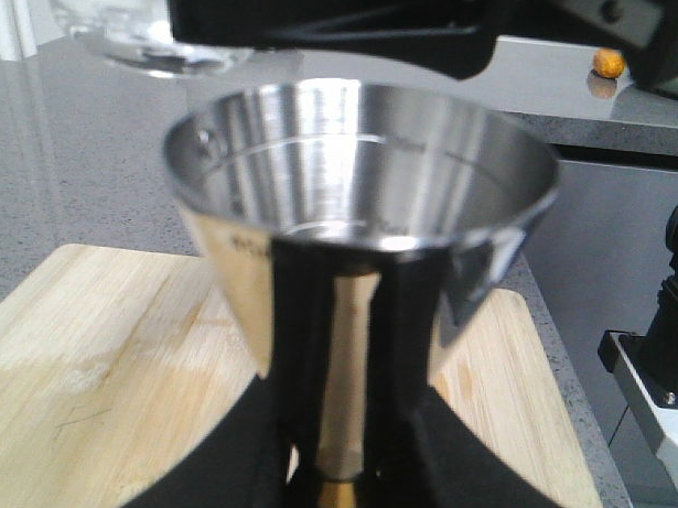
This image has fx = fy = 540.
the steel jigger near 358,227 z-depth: 13.8 cm
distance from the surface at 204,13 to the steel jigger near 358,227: 6.2 cm
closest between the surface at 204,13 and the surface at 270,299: the surface at 270,299
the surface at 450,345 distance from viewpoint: 7.9 cm
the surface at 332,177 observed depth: 13.2 cm
